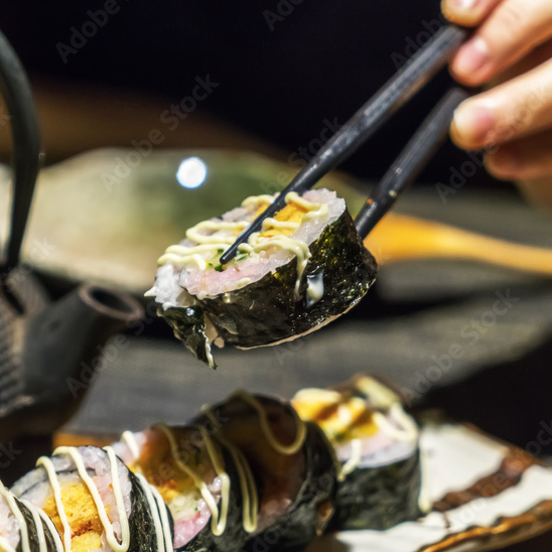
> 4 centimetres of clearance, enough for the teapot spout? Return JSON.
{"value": true}
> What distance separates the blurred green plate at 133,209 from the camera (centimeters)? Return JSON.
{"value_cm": 48.4}
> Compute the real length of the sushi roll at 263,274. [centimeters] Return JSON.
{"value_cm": 5.2}
